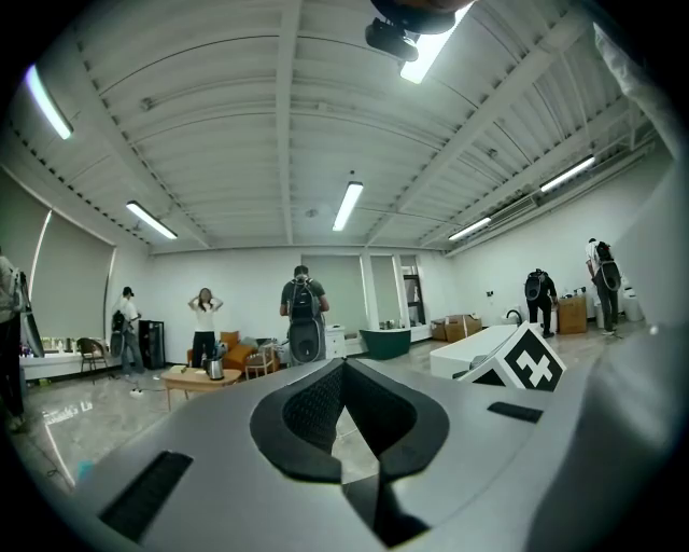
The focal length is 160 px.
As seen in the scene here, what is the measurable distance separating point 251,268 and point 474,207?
500.5 centimetres

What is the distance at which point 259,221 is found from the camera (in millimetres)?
2831

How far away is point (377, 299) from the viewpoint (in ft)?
14.18

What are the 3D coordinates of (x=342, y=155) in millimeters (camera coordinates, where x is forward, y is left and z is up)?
(1701, 22, 1466)

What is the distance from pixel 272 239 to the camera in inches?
135.90

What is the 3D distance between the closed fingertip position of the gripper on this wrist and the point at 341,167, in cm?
231.4

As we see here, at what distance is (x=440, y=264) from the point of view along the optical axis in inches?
192.18

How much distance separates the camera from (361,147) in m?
1.60

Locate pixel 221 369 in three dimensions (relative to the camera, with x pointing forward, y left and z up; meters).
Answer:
(1.333, 1.301, -0.974)

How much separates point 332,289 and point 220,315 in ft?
8.63

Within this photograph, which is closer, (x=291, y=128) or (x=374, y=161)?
(x=291, y=128)

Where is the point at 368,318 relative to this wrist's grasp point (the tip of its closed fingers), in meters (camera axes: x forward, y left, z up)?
(3.992, -0.613, -1.026)

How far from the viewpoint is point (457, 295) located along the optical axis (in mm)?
4800

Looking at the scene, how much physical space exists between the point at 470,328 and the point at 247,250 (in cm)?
550.7

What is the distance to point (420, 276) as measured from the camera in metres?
4.69

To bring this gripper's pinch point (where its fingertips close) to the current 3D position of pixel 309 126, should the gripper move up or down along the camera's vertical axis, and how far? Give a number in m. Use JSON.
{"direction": "up", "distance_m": 1.576}

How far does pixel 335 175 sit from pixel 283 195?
76.3cm

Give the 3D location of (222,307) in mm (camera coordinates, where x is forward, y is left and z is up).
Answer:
(3002, 2645, -668)

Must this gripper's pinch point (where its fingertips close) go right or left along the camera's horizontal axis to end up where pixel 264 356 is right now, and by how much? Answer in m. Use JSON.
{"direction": "left", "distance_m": 1.176}

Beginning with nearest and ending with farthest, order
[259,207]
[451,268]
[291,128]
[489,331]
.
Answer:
[291,128] < [489,331] < [259,207] < [451,268]

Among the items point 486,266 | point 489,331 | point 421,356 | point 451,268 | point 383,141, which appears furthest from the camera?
point 451,268

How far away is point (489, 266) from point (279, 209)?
5.36 m

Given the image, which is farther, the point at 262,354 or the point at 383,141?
the point at 262,354

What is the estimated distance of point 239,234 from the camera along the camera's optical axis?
3150 millimetres

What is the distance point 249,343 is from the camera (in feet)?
9.29

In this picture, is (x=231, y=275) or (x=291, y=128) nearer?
(x=291, y=128)

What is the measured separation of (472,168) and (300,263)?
377.0 cm
